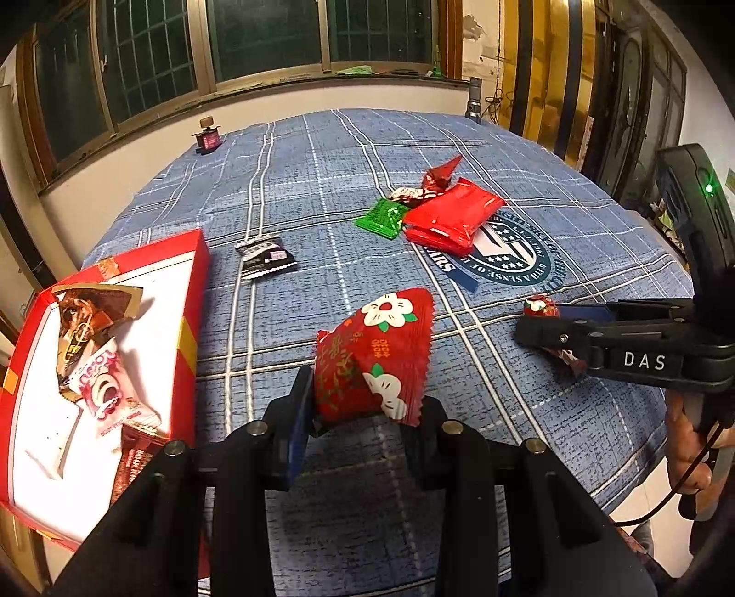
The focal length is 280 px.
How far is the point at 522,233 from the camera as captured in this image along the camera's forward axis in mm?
267

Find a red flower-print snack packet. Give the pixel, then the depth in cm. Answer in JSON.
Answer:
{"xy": [381, 354], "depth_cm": 8.8}

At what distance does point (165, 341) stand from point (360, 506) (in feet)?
0.554

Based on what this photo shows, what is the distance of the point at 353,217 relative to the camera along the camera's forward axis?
0.289 meters

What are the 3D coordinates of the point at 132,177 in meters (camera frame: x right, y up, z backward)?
(-1.258, 0.698, -1.121)

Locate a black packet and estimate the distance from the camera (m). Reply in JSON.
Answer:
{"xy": [267, 257], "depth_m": 0.220}

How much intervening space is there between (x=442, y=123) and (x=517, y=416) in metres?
0.548

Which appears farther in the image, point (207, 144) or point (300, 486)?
point (207, 144)

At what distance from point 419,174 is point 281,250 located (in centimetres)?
22.7

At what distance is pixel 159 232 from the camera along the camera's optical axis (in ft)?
0.945

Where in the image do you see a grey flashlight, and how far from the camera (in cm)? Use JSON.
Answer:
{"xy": [474, 99], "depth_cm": 55.9}

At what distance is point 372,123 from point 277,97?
39.07 inches

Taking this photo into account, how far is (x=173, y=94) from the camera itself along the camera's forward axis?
1022mm

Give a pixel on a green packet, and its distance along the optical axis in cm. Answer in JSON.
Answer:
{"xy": [384, 218], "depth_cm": 26.8}

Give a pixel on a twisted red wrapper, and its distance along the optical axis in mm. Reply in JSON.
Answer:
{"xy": [441, 172], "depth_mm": 255}

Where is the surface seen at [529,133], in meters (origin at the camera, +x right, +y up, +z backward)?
(0.966, 0.923, -1.139)

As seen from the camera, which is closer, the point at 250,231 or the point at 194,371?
the point at 194,371

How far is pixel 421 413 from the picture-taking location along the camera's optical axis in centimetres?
8.4

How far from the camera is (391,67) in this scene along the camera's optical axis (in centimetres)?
112.3

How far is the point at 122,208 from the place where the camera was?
3.990ft

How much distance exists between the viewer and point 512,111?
117.6cm

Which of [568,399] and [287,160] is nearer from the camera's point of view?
[568,399]

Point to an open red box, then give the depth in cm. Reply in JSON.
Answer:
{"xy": [186, 294], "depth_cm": 16.5}
